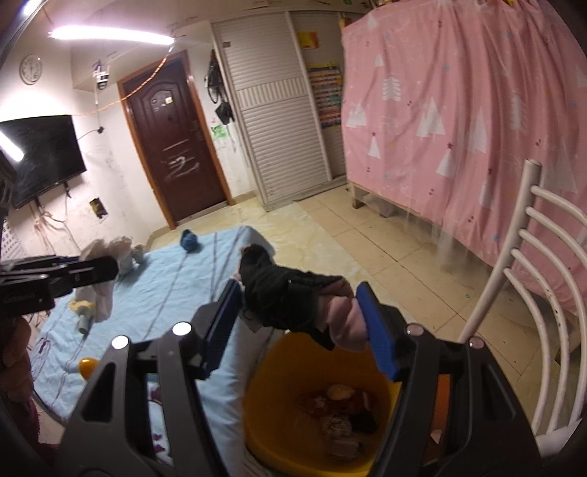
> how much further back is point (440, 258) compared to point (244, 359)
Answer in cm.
about 86.9 centimeters
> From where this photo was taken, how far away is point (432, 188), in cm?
about 101.2 centimeters
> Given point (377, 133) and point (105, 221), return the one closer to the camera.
point (377, 133)
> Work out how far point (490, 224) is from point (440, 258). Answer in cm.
about 39.3 centimeters
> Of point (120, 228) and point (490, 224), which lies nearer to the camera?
point (490, 224)
